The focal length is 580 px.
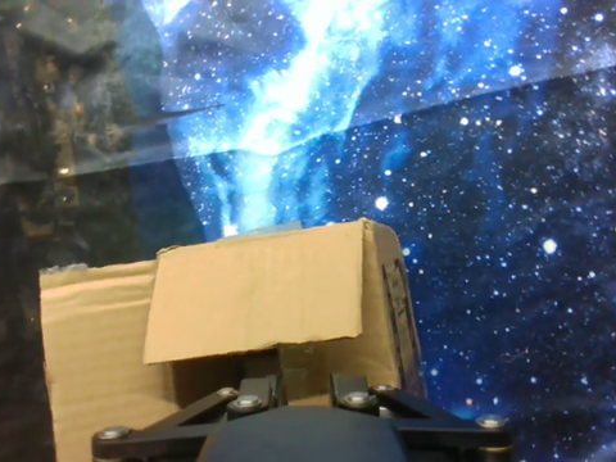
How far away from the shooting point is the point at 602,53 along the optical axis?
36.7 cm

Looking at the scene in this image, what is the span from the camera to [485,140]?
38.5cm

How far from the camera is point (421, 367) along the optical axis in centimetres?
37.5

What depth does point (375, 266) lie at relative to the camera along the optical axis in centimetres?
26.2

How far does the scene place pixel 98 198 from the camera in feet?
1.501

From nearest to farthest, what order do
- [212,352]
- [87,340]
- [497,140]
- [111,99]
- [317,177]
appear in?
[212,352], [87,340], [497,140], [317,177], [111,99]

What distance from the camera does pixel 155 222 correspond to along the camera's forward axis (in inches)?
17.54

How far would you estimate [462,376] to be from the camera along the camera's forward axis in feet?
1.273

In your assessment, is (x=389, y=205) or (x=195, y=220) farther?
(x=195, y=220)

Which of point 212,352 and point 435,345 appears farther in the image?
point 435,345

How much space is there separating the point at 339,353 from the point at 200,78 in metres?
0.259

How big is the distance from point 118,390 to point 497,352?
0.780 feet

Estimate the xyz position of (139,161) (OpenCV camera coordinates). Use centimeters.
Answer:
(-13.0, -5.4, 44.9)

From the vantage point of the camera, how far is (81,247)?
46.0cm

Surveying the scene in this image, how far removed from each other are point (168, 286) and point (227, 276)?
0.031m

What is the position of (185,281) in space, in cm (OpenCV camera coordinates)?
(-5.9, 2.4, 27.9)

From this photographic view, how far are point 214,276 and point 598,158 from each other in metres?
0.255

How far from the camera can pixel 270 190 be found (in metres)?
0.423

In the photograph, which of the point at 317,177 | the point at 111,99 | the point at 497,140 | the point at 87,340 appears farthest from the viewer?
the point at 111,99

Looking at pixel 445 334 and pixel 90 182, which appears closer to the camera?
pixel 445 334

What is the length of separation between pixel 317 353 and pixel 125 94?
0.284 meters

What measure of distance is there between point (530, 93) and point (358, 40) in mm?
122

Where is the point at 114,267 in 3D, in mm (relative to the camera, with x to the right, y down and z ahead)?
(-96, 18, 290)
